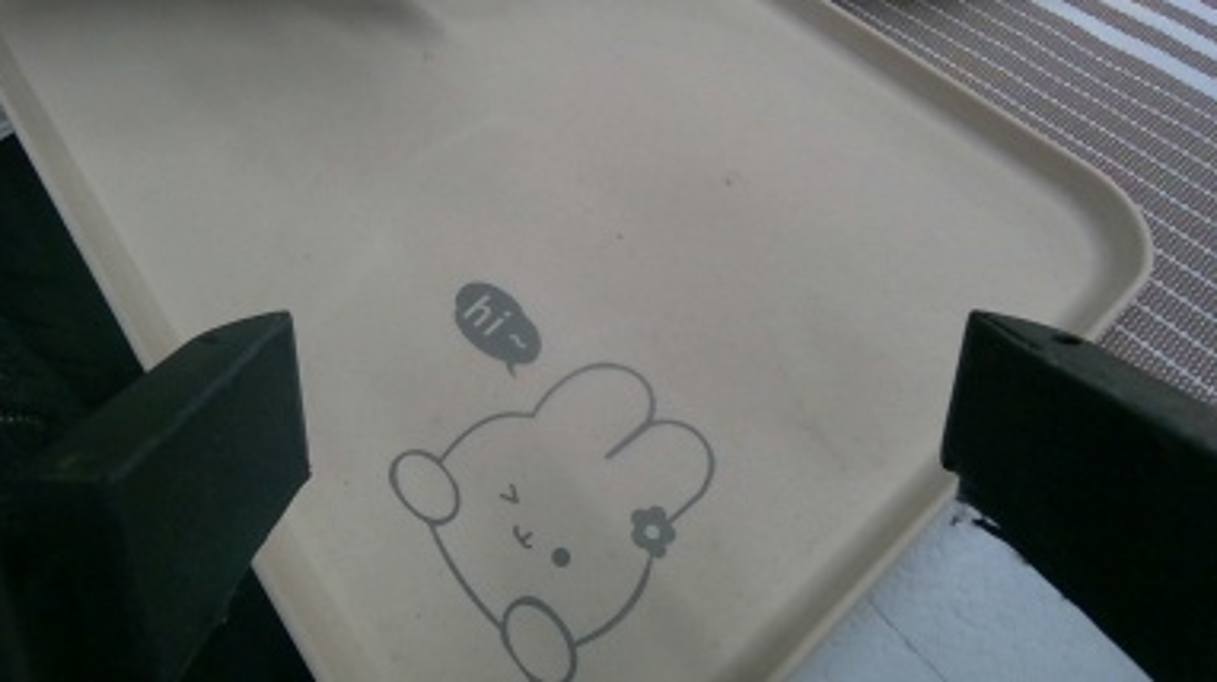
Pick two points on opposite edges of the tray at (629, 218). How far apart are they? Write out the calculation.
Real size ≈ 29.4 cm
Edges: (113, 299), (1123, 299)
Size in pixels = 1123 - 113 = 1010 px
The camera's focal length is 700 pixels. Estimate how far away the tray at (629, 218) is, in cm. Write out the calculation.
Distance = focal length · real size / size in pixels = 700 · 29.4 / 1010 = 20.4 cm
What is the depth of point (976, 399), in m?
0.091
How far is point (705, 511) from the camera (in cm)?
17.7
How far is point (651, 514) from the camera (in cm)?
17.6
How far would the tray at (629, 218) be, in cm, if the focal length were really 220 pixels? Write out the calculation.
Distance = focal length · real size / size in pixels = 220 · 29.4 / 1010 = 6.4 cm
